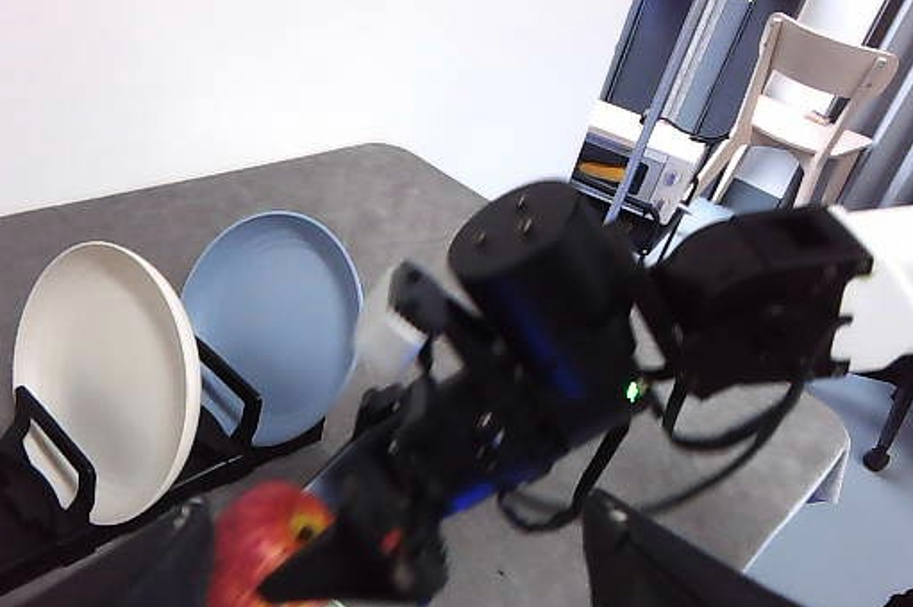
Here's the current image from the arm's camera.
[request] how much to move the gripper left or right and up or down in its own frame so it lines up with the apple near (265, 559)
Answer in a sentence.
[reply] Shift 6.3 cm left and 15.1 cm down.
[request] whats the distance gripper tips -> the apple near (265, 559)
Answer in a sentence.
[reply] It measures 26.4 cm.
